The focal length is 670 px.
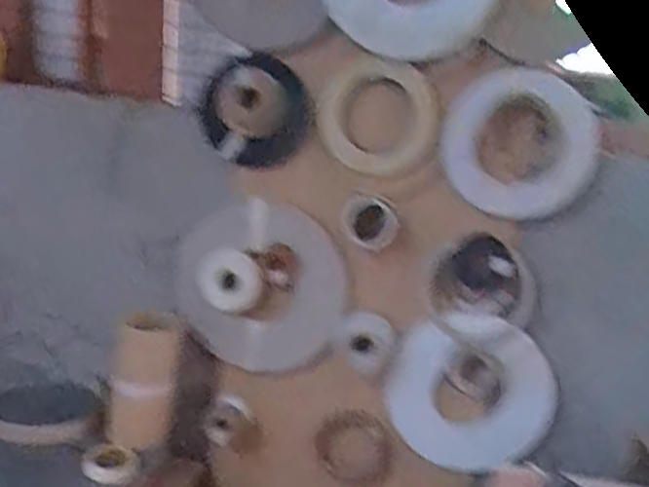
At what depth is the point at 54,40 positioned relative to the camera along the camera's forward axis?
1.50m

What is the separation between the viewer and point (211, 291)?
4.951 ft

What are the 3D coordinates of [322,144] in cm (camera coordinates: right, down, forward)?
(-0.5, -22.2, 150.9)

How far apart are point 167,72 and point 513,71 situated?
2.877 feet

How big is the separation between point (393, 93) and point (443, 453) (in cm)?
83.6

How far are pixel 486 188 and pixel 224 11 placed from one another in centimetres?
76.4

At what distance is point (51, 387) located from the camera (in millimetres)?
1676

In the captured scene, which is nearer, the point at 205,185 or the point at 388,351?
the point at 388,351

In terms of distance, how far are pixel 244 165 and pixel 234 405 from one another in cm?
57.0

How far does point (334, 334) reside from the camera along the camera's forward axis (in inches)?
59.58

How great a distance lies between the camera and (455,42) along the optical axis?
1342 mm

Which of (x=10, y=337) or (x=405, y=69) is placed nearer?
(x=405, y=69)

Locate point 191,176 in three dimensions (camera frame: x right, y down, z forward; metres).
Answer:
(-0.326, -0.164, 1.646)

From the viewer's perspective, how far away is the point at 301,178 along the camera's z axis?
1.57m

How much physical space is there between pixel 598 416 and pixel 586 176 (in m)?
0.52

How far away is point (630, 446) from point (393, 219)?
68.6 centimetres

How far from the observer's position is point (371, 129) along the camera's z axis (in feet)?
4.75

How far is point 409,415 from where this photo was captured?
1.57 metres

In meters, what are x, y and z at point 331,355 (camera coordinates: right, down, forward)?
(0.017, 0.256, 1.528)

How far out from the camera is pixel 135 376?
1534mm
